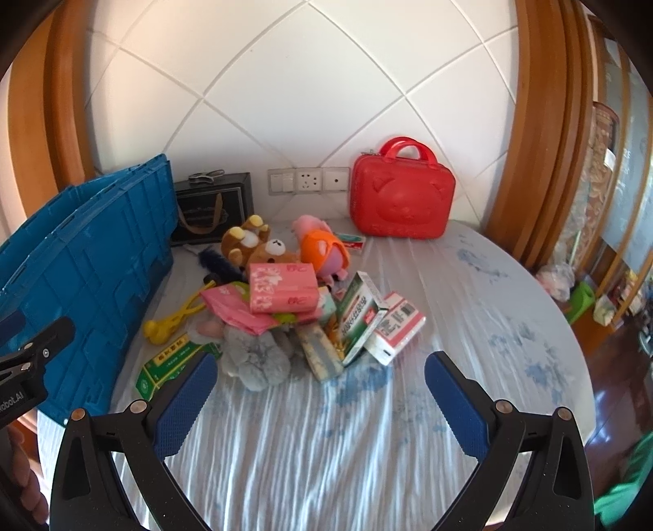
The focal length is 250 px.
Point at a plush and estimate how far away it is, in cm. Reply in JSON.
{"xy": [320, 249], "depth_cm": 51.5}
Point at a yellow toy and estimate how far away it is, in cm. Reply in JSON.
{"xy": [157, 332], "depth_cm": 41.4}
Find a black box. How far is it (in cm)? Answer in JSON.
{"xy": [205, 192], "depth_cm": 60.6}
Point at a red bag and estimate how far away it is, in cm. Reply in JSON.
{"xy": [400, 196], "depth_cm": 63.2}
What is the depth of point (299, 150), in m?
0.683
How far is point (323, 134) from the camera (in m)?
0.658
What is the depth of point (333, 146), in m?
0.684
